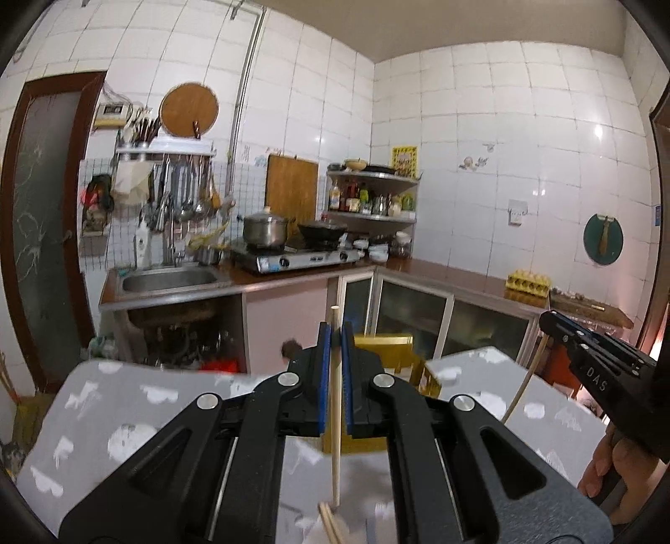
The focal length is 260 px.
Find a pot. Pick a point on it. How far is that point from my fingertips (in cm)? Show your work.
Where the fingertips would meet: pixel (334, 334), depth ≈ 13.1 cm
Pot: pixel (264, 229), depth ≈ 127.7 cm
Ahead = object depth − fingertip depth = 127.7 − 13.1 = 114.6 cm
Right of the fingertips ≈ -36.0 cm
Down from the fingertips ≈ -22.5 cm
Distance = √(ahead² + right² + down²) = √(114.6² + (-36.0)² + (-22.5)²) = 122.2 cm
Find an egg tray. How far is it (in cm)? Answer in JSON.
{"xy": [534, 284], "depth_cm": 119.1}
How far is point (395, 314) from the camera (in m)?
1.64
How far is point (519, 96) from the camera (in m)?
1.23
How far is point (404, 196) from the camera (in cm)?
204.1
